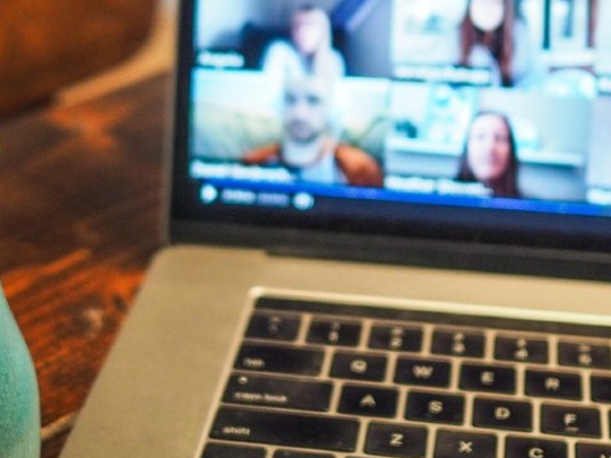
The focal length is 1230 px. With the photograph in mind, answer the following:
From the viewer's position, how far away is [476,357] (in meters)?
0.50

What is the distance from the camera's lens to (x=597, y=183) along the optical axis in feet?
1.81

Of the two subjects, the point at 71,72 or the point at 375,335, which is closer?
the point at 375,335

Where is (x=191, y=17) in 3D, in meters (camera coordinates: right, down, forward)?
(-0.05, -0.10, 0.55)

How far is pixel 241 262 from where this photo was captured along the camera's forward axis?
22.5 inches

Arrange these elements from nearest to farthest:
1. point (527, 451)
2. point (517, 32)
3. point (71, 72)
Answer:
point (527, 451) → point (517, 32) → point (71, 72)

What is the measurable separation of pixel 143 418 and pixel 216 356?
0.05 meters

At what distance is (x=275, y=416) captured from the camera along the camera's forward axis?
46cm

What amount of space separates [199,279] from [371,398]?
4.8 inches

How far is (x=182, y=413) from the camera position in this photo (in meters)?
0.47

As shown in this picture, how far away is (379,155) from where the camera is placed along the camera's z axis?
56 cm

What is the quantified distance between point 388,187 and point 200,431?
16 cm

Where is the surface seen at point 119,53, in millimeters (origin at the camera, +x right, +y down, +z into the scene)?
(-175, -165, 1143)

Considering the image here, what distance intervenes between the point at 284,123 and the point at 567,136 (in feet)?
0.41

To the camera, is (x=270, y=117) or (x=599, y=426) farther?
(x=270, y=117)

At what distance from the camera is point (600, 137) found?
1.80 feet

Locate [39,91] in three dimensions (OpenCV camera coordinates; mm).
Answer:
(-238, -123, 1083)

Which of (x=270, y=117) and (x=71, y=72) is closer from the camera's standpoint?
(x=270, y=117)

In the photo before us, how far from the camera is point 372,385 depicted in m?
0.48

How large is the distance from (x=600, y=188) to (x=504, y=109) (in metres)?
0.05

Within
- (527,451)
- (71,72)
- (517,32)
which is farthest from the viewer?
(71,72)

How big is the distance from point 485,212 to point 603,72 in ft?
0.26

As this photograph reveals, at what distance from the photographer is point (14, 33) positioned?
1037mm
